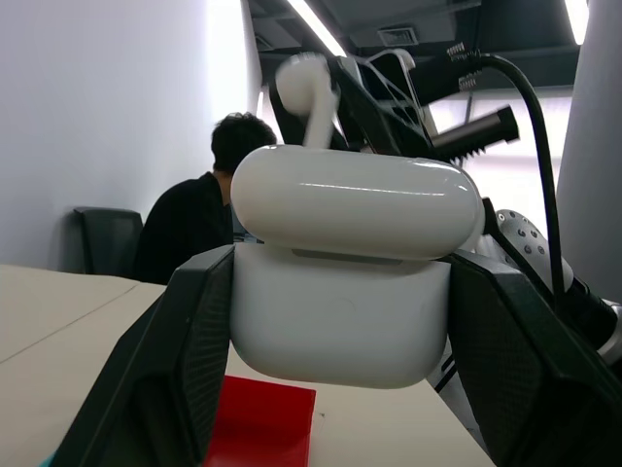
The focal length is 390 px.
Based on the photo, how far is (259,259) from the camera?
0.087 meters

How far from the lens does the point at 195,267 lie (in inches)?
3.12

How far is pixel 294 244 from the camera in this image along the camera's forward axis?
0.082m

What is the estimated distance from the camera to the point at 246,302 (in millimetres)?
86

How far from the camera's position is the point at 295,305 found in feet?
0.279

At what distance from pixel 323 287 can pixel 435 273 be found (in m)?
0.025

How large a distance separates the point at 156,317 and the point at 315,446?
0.266m

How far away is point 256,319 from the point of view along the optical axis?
0.086 metres

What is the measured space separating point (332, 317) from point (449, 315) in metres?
0.028

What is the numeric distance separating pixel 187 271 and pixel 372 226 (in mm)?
38

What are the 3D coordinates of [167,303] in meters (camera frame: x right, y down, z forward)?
(-0.026, 0.012, 0.068)

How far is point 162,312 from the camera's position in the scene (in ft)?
0.219

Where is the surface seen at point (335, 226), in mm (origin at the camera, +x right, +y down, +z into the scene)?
(5, -2, 78)

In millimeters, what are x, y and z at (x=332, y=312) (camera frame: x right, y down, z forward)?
(5, 17, 85)

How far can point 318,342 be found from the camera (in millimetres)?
86

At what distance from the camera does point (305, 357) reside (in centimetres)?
8.7

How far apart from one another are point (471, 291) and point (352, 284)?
25mm

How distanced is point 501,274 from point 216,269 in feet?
0.189
